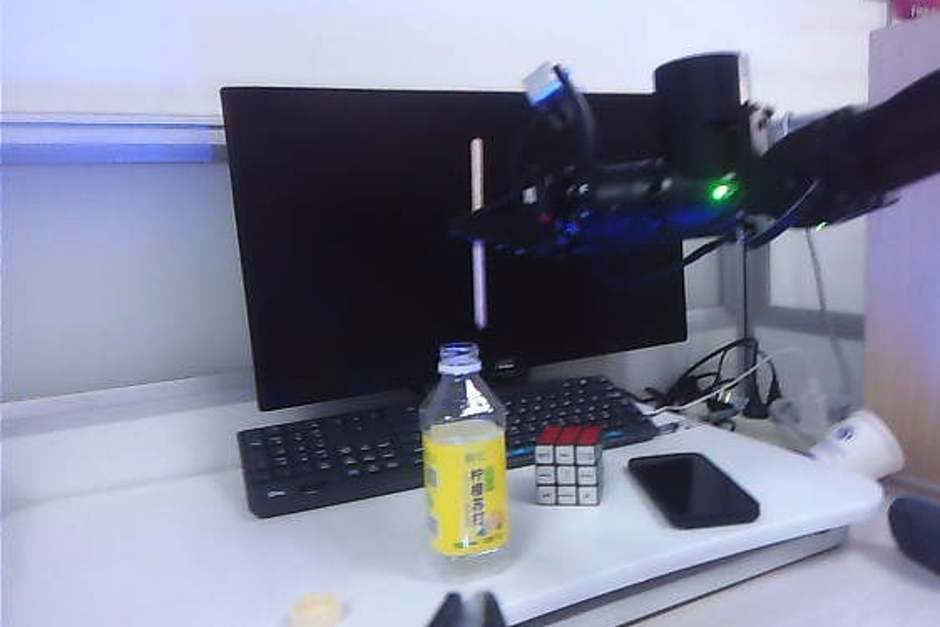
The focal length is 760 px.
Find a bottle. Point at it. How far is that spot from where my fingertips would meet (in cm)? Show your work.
Where the fingertips would meet: at (475, 617), depth ≈ 9.5 cm
Bottle: at (462, 415), depth ≈ 55.6 cm
Forward = object depth - fingertip depth = 55.6 - 9.5 = 46.1 cm
Right of the fingertips ≈ -5.5 cm
Down from the fingertips ≈ 3.7 cm
Straight-line distance = √(forward² + right² + down²) = √(46.1² + (-5.5)² + 3.7²) = 46.6 cm
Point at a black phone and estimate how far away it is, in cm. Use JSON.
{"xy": [696, 495], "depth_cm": 68.2}
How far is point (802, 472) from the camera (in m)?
0.76
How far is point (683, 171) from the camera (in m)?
0.49
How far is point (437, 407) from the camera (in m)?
0.56
